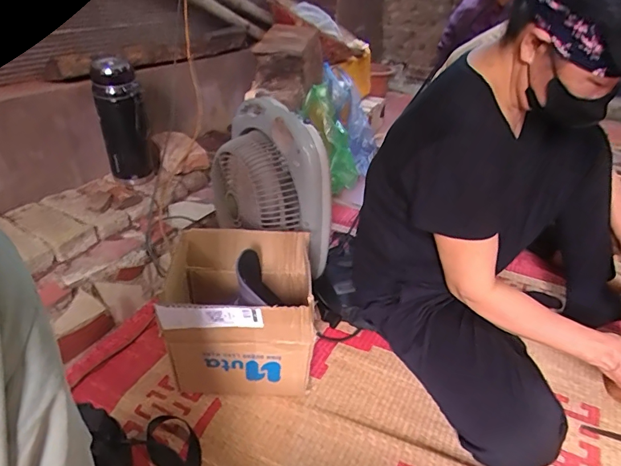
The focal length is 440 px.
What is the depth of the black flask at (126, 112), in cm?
100.4
